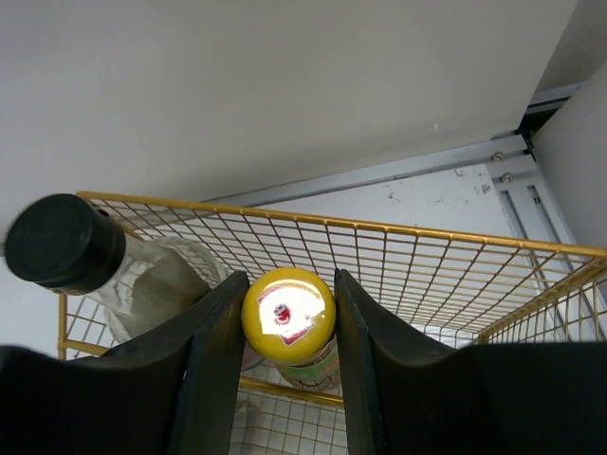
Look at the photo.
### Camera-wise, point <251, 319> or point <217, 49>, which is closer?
point <251, 319>

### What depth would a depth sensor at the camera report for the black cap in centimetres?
11.8 cm

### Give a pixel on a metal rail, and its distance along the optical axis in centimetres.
<379, 172>, 45.2 cm

